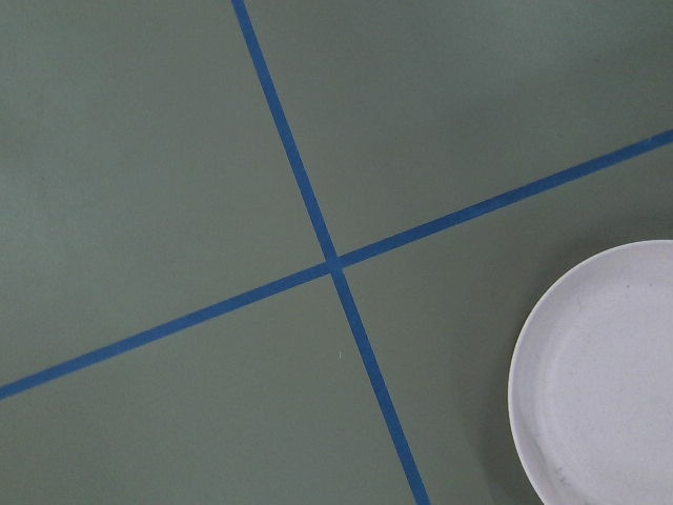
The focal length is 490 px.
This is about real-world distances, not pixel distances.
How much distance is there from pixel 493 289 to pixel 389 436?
0.451ft

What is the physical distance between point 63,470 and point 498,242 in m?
0.387

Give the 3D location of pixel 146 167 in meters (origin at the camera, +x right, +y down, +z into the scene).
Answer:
(-0.159, -0.073, 0.408)

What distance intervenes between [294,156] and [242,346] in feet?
0.522

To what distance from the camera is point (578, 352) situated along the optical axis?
0.365 metres

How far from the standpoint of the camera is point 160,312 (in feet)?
1.290

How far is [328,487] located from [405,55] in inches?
13.69

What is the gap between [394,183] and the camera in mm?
392

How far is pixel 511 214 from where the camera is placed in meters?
0.384

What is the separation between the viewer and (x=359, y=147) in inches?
15.66

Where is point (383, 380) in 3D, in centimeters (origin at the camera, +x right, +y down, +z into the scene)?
(3.6, 9.6, 37.6)

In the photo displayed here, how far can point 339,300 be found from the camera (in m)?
0.385

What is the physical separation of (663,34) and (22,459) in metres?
0.616

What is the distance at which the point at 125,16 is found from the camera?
1.393 ft

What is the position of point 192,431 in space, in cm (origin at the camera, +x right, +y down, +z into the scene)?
(-11.2, 13.7, 38.1)

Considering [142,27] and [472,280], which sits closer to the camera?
[472,280]

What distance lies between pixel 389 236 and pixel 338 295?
0.062 meters

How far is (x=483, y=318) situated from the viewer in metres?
0.378

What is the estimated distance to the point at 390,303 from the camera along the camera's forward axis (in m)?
0.382

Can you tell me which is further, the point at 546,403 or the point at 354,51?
the point at 354,51

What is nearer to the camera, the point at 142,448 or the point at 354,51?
the point at 142,448
